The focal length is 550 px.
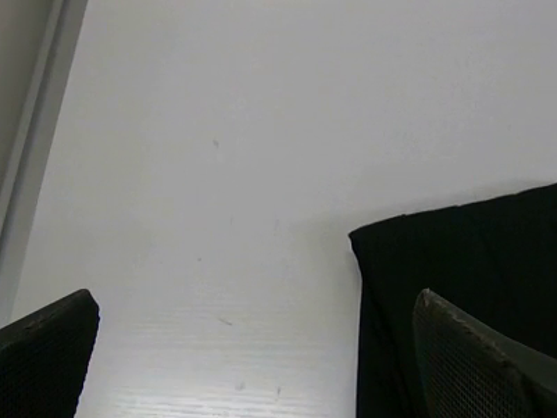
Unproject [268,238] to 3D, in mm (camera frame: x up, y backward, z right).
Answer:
(-25, -463, -8)

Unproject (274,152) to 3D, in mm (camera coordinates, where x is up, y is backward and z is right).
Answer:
(51, -502, -4)

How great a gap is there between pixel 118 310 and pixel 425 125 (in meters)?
0.32

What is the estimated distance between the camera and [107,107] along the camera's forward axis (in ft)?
1.73

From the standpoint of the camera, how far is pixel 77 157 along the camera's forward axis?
0.50 metres

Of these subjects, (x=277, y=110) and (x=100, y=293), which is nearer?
(x=100, y=293)

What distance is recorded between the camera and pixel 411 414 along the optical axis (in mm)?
381

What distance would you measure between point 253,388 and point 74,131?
0.29 m

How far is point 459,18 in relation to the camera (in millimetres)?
576

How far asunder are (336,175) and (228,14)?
22.1 cm

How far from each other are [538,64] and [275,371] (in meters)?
0.40

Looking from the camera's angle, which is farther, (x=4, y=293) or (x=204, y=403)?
(x=4, y=293)

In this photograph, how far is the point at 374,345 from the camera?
407 millimetres

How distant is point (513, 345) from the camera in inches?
3.98

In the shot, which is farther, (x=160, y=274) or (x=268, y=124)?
(x=268, y=124)

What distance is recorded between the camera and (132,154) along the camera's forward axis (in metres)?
0.50

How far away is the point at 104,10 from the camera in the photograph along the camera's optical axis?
0.58m

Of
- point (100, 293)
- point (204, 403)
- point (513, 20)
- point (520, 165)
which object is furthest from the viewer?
point (513, 20)

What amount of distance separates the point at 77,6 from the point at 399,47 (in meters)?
0.35

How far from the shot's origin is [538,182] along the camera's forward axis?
0.49 meters

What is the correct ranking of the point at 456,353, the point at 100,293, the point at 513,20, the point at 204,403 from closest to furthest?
1. the point at 456,353
2. the point at 204,403
3. the point at 100,293
4. the point at 513,20

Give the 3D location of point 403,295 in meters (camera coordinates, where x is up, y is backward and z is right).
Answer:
(-0.064, -0.405, 0.093)

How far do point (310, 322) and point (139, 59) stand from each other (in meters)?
0.32
